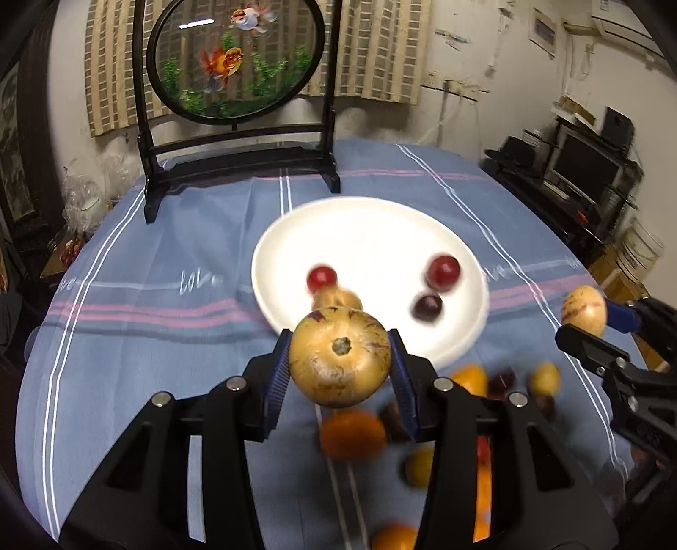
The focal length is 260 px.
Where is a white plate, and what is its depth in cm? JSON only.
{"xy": [372, 228], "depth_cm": 34.8}
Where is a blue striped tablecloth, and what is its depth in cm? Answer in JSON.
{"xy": [148, 338], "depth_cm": 20.4}
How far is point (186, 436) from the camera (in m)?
0.060
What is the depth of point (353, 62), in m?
0.777
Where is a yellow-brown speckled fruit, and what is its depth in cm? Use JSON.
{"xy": [338, 358], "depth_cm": 9.5}
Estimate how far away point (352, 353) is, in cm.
9.6
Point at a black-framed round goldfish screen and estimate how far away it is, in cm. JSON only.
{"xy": [237, 59], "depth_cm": 29.5}
